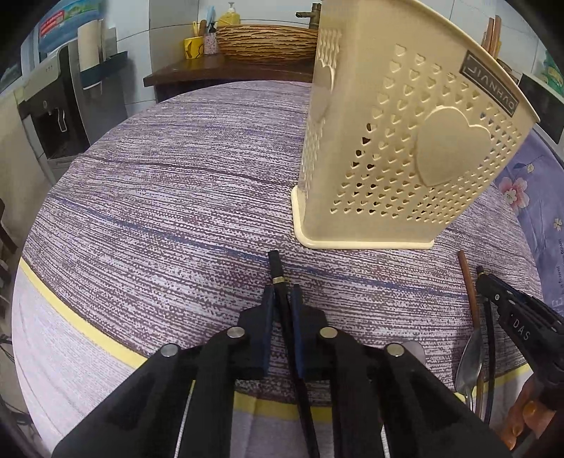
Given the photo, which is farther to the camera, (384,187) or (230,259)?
(230,259)

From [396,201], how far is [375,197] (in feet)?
0.048

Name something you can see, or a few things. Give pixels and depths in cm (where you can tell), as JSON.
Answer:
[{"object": "water dispenser", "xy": [53, 116]}, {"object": "cream perforated utensil holder", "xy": [405, 141], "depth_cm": 7.9}, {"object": "woven wooden basin", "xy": [268, 42]}, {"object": "black chopstick", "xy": [275, 266], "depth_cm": 13.6}, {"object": "metal spoon", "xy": [468, 356]}, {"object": "brown wooden chopstick", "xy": [470, 292]}]

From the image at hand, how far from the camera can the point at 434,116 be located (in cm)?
6.4

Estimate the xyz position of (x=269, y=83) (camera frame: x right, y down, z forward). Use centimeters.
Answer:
(-2.7, -31.6, 36.4)

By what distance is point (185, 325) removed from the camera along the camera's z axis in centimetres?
11.3

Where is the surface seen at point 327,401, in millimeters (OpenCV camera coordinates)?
(26, 95, 96)

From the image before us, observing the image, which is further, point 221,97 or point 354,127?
point 221,97

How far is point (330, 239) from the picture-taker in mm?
151

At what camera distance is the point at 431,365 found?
0.107m

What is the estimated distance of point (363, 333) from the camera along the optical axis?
12.2 cm

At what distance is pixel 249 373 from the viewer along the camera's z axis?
6.4 cm

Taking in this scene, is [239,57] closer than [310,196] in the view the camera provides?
No

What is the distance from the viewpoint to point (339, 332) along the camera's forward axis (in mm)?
76

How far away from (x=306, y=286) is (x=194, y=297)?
7.2cm

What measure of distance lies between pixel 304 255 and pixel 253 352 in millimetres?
89

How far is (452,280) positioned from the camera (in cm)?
15.0

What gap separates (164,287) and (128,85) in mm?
900
